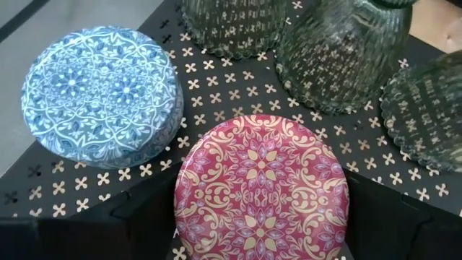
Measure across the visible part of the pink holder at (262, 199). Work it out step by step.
Actual span ≈ 6.0 cm
Edges: (176, 187), (347, 187)
Apparent span = 347 - 176 = 171 px
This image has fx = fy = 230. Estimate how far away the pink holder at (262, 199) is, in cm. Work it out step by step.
Depth = focal length * actual span / apparent span = 230 * 6.0 / 171 = 8.1 cm
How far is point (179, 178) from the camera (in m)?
0.08
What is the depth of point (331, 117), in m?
0.14
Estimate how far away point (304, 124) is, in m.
0.14
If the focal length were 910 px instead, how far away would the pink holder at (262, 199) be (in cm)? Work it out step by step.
Depth = focal length * actual span / apparent span = 910 * 6.0 / 171 = 31.9 cm
